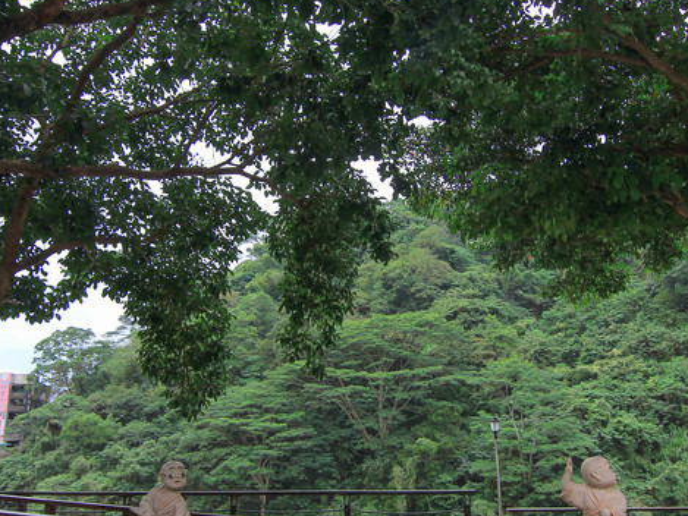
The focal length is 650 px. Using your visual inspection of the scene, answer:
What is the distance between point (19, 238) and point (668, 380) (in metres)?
27.3

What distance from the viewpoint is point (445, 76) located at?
20.4 feet

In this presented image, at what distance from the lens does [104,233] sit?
29.0 ft

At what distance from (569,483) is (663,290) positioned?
3090cm

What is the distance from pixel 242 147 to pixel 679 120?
5.74 meters

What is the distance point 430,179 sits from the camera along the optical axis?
10.5 m

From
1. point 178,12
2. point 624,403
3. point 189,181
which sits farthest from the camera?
point 624,403

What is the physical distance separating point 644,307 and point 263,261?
21.9 meters

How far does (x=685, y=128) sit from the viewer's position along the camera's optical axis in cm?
887

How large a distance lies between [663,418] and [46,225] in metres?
26.5

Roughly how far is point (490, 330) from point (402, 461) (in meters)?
7.21

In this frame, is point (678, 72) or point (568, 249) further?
point (568, 249)

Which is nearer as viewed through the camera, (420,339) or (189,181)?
(189,181)

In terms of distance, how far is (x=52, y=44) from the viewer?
9086mm

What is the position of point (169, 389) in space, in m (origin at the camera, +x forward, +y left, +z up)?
(9.29, 2.53, -1.91)

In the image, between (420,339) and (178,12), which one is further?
(420,339)

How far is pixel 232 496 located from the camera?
337 inches

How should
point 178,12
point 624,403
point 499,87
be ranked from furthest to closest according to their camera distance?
1. point 624,403
2. point 499,87
3. point 178,12

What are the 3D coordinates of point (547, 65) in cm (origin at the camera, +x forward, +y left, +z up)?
(860, -262, 247)

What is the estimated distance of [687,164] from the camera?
861cm

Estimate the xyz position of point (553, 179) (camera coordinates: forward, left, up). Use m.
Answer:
(7.86, -2.49, 0.92)

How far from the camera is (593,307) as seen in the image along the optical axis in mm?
33010

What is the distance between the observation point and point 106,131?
25.7 feet
